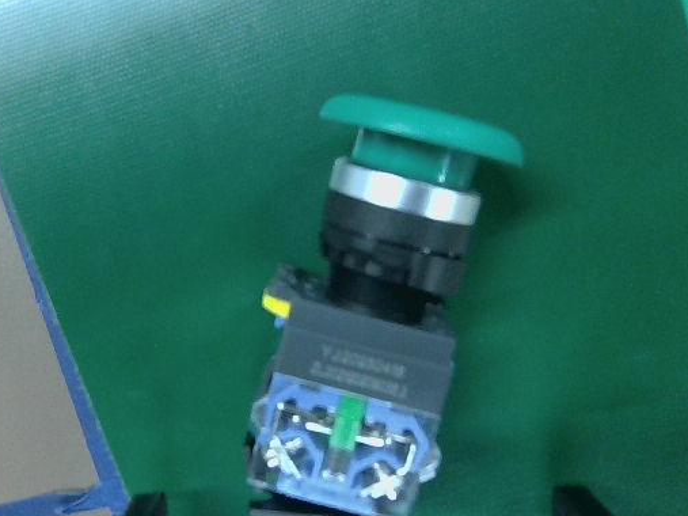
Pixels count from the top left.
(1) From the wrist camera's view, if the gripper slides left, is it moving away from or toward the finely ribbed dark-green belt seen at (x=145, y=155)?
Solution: toward
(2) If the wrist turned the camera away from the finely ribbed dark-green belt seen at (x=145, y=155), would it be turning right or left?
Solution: right
